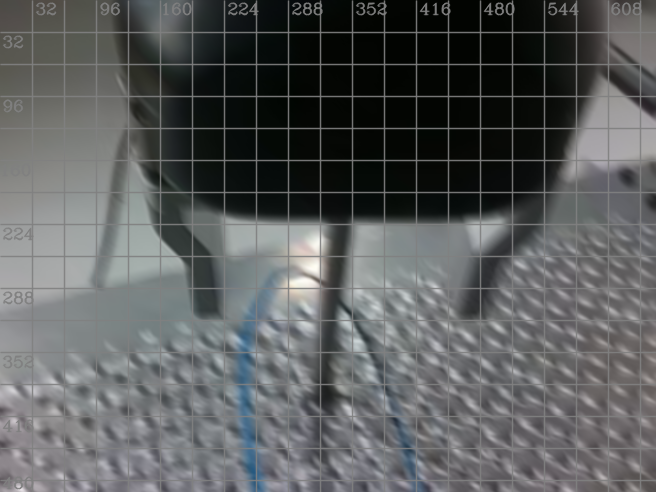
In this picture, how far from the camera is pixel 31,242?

About 136.4 centimeters

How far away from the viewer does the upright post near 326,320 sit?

About 30.3 centimeters

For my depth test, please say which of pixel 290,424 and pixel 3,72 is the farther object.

Pixel 3,72

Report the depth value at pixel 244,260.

About 41.5 centimeters

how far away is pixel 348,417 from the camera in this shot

About 34.0 centimeters

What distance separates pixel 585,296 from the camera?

About 41.0 centimeters

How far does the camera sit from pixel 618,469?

About 33.1 centimeters

